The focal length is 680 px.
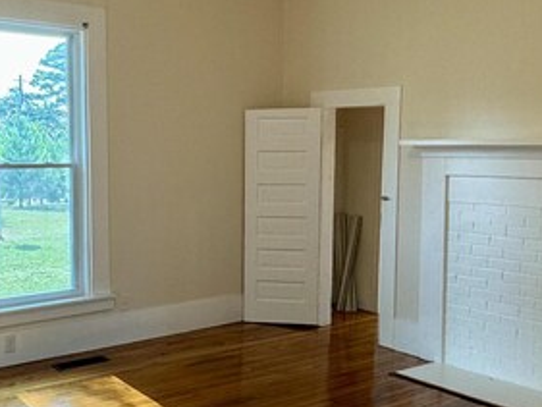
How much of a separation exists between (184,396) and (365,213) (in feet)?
9.58

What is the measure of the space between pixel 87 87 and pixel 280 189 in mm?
1772

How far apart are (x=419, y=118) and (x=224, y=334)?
2.16 metres

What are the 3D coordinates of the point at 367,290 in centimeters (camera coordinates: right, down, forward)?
(86, 80, 634)

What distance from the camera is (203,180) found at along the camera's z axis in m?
5.38

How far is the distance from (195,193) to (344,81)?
144cm

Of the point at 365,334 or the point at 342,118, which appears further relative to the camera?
the point at 342,118

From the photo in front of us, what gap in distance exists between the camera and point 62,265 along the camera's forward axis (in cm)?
467

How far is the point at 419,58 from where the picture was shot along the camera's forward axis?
489cm

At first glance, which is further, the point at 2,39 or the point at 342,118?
the point at 342,118

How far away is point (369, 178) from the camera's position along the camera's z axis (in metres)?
6.26

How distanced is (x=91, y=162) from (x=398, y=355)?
8.37 ft

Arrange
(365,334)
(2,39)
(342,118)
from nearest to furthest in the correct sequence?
(2,39) → (365,334) → (342,118)

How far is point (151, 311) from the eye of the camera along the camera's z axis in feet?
16.7

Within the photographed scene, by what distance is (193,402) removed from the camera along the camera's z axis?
3.82 m

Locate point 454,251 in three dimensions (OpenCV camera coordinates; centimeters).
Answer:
(118, 32, 459)

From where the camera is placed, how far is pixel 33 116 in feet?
14.6

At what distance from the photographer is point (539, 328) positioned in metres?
4.17

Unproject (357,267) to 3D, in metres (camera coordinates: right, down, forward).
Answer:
(0.78, 0.59, 6.37)

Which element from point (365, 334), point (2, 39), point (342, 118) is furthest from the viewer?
point (342, 118)

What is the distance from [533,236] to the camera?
4.17m

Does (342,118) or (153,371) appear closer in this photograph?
(153,371)

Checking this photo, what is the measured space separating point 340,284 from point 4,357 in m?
3.18
